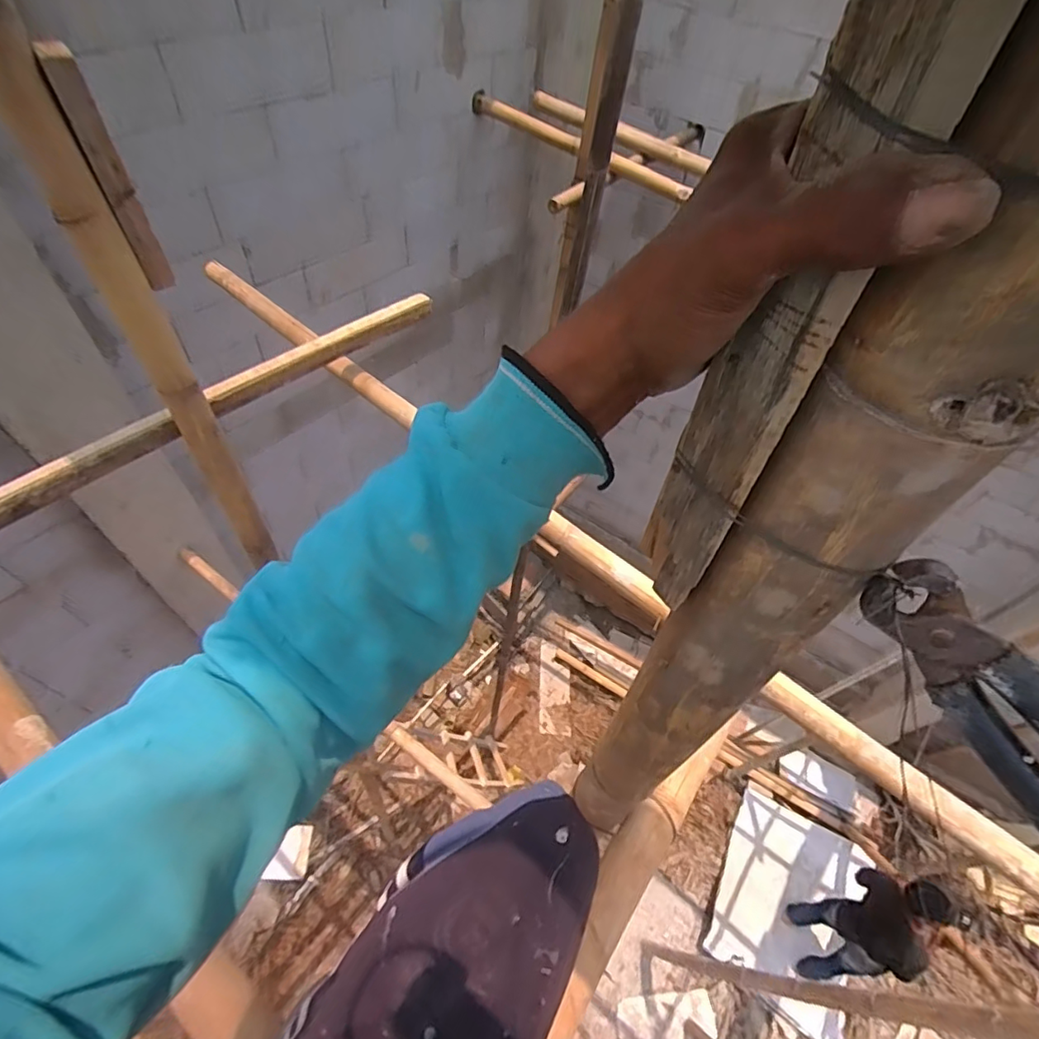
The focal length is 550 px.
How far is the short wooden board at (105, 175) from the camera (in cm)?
74.8
